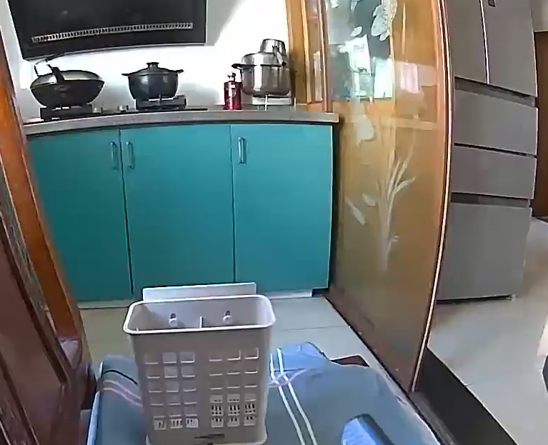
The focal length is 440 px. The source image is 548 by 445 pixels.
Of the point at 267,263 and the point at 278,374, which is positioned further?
the point at 267,263

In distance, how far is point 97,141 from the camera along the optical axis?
5.088ft

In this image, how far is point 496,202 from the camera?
6.144ft

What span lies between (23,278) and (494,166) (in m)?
1.97

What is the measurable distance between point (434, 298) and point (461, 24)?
4.019ft

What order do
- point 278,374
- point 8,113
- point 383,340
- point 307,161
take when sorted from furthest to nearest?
1. point 307,161
2. point 383,340
3. point 278,374
4. point 8,113

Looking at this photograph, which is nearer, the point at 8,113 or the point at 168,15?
the point at 8,113

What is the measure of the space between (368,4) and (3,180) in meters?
1.44

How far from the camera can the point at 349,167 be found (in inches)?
68.84

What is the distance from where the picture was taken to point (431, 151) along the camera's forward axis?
3.821ft

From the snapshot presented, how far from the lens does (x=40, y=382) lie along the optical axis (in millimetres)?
313

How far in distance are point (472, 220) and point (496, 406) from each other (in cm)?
86.7

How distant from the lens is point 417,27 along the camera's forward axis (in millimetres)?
1141

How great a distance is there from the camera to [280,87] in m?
2.08

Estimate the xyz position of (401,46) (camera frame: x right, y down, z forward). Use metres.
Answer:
(0.418, -0.549, 1.253)

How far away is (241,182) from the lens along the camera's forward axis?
5.717 ft

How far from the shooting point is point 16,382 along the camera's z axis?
26.4 cm

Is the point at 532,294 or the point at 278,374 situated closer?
the point at 278,374

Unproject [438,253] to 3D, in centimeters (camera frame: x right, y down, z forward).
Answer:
(46.1, 6.8, 115.9)

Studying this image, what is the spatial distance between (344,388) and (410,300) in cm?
82.9

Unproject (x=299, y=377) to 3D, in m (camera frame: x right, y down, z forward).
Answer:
(0.038, 0.201, 0.555)

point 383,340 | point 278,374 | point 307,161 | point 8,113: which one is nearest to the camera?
point 8,113

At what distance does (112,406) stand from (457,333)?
62.09 inches
